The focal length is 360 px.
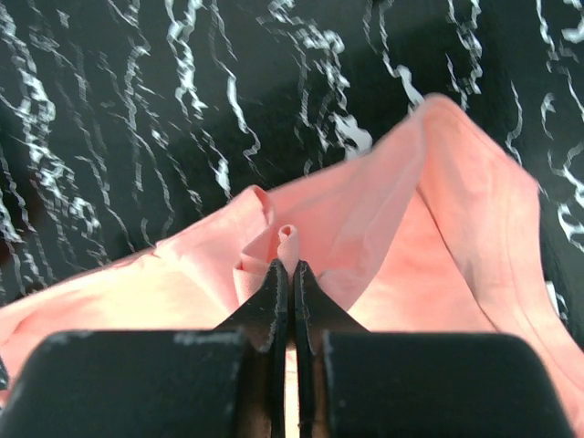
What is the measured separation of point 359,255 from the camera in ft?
0.712

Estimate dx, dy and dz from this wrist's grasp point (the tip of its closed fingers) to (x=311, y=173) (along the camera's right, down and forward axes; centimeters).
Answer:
(1.5, -6.1, 15.7)

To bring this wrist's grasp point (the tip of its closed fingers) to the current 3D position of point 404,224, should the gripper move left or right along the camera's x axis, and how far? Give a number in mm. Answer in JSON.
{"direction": "right", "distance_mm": 88}

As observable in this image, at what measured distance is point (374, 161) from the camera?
0.880 feet

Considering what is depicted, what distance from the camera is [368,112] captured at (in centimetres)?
28.3

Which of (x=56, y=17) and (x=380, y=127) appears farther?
(x=56, y=17)

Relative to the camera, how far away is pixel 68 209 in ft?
1.341

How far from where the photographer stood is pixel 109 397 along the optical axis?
31mm

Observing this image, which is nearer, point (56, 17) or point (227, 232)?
point (227, 232)

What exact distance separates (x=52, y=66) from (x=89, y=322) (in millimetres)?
286

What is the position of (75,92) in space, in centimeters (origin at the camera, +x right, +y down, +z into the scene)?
(-23.6, -14.0, 37.9)

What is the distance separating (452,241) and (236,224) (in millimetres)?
162

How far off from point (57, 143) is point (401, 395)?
1.550 feet

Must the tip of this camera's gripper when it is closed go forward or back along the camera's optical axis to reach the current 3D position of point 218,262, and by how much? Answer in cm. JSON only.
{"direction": "forward", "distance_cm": 8.1}

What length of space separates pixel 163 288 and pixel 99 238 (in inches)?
4.15

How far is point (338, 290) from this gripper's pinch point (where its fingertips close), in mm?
70

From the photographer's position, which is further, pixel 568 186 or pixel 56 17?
pixel 56 17

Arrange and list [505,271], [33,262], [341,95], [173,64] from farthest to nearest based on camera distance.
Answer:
1. [33,262]
2. [173,64]
3. [341,95]
4. [505,271]

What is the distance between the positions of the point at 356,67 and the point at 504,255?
18.2cm

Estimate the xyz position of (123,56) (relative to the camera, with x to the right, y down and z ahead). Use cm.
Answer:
(-17.1, -16.6, 35.1)

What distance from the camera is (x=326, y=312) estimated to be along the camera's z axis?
0.091 meters

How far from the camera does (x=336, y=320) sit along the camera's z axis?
8.6cm

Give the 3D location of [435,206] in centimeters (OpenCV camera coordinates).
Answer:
(10.6, -1.2, 27.1)

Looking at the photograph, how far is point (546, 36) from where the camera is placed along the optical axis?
23.8cm

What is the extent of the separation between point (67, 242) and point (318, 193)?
319mm

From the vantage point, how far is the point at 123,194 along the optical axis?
1.243 ft

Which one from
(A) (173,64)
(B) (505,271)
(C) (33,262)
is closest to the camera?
(B) (505,271)
